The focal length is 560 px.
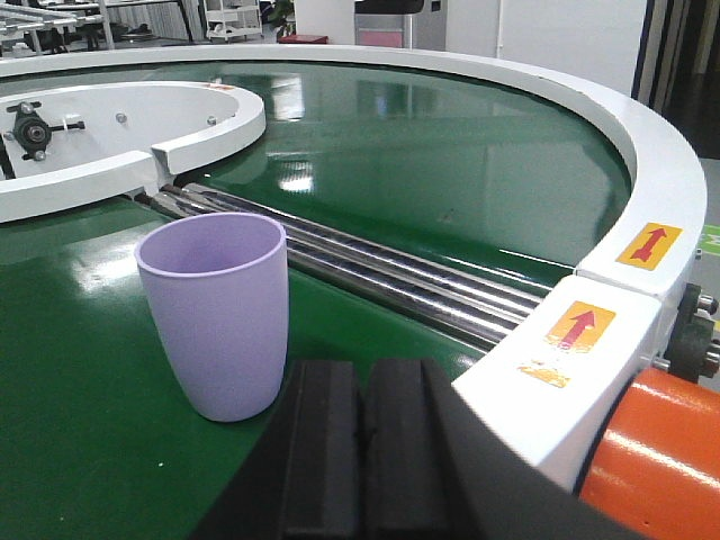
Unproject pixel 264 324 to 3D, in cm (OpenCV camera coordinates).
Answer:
(-4.9, 3.9, 28.9)

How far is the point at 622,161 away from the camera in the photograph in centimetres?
67.5

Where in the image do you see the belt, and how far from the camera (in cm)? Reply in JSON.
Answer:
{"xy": [68, 428], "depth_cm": 31.6}

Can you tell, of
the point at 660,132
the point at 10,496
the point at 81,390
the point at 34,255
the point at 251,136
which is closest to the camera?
the point at 10,496

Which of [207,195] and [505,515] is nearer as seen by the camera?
[505,515]

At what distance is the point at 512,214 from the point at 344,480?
0.505m

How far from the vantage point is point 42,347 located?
386 mm

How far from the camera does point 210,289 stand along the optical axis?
0.859ft

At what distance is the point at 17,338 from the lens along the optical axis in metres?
0.397

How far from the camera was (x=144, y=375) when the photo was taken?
1.164ft

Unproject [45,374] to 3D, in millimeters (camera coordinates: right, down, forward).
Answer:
(-201, 80, 359)

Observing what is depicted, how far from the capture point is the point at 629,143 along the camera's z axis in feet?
2.126

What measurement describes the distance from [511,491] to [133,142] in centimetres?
115.7

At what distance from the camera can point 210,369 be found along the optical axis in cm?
28.8

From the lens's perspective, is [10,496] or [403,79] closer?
[10,496]

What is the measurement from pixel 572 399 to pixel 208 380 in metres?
0.183

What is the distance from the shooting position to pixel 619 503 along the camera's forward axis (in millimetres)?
268

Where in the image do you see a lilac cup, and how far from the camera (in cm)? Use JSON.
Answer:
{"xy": [215, 316], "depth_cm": 27.0}

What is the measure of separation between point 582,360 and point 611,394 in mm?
21
